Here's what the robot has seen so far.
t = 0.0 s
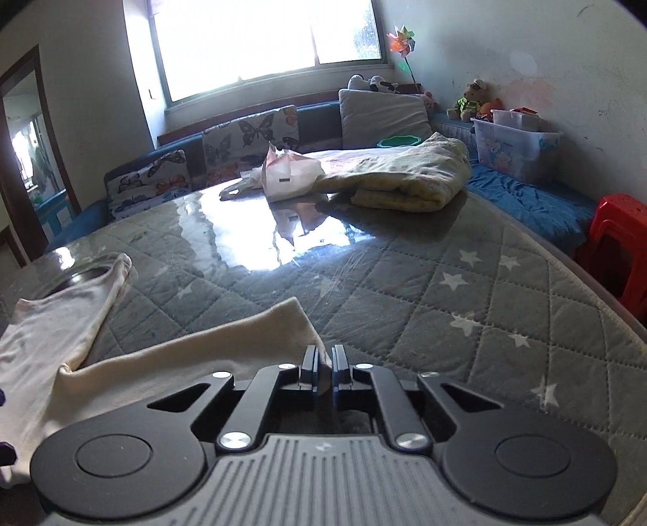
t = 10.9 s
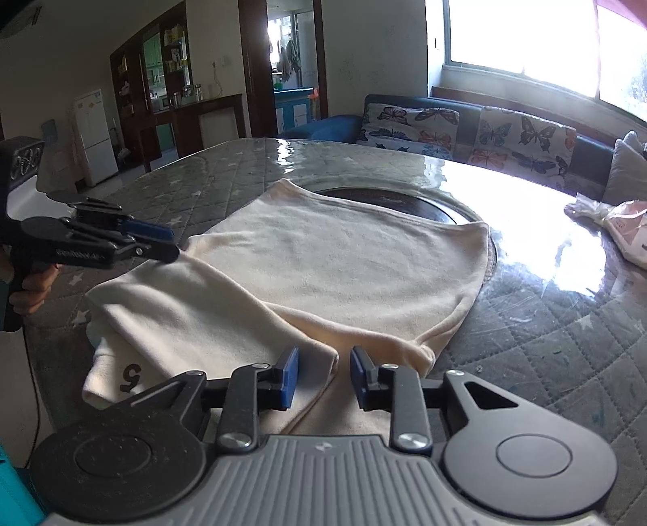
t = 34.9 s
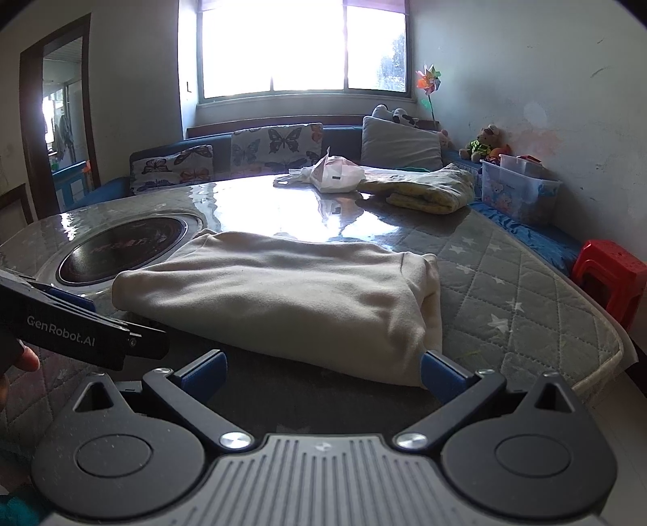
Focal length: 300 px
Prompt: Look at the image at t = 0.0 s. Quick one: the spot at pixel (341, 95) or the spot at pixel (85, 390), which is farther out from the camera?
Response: the spot at pixel (341, 95)

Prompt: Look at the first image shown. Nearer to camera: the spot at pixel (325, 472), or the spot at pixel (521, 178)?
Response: the spot at pixel (325, 472)

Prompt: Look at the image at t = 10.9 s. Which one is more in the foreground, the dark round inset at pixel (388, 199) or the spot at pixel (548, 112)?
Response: the dark round inset at pixel (388, 199)

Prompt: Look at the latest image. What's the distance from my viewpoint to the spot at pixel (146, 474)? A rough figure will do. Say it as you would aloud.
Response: four centimetres

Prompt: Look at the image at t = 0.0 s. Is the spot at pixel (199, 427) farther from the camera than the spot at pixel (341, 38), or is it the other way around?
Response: the spot at pixel (341, 38)

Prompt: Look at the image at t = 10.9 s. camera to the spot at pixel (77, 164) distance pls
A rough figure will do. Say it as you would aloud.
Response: three hundred eight centimetres

